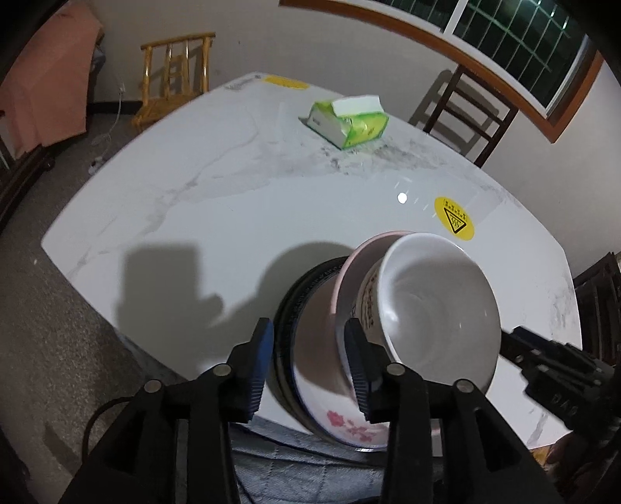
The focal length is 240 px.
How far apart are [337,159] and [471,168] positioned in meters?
0.440

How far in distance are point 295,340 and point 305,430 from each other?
0.092m

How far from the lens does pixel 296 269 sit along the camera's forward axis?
0.846 feet

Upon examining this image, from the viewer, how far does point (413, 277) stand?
17.9 centimetres

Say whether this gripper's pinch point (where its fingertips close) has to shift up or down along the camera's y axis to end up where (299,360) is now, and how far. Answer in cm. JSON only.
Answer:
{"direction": "down", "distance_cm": 4.2}

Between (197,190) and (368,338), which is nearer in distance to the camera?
(368,338)

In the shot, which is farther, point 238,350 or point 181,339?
point 181,339

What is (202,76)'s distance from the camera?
83.6 cm

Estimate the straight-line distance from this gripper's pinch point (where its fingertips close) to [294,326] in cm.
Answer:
6.4

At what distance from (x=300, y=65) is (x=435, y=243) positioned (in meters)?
1.207

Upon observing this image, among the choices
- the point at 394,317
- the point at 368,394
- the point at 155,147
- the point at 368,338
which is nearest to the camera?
the point at 368,394

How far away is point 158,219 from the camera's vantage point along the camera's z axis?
251 millimetres

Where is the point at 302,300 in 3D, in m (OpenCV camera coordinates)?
(-0.006, 0.032, 0.208)

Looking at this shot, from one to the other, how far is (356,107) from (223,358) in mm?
429

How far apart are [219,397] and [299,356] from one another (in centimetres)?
12.0

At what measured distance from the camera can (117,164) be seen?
0.918 ft

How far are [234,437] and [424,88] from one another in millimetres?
1343

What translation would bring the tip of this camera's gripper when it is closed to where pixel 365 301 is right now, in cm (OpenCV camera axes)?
(3.3, -1.3, 0.4)

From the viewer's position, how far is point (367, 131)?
1.228ft

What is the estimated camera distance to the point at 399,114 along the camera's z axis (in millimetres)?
963

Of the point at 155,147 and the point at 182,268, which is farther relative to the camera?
the point at 155,147

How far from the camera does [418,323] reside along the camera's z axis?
18.2 centimetres

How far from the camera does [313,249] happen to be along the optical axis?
27.4cm

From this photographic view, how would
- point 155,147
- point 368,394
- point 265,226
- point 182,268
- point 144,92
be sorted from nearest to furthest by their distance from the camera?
point 368,394 < point 182,268 < point 265,226 < point 155,147 < point 144,92

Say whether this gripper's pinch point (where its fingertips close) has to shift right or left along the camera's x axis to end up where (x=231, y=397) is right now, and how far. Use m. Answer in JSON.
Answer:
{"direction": "left", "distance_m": 0.026}

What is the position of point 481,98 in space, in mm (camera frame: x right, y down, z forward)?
(820, -786, 698)

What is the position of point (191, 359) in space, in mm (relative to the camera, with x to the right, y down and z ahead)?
(-110, 89, 190)
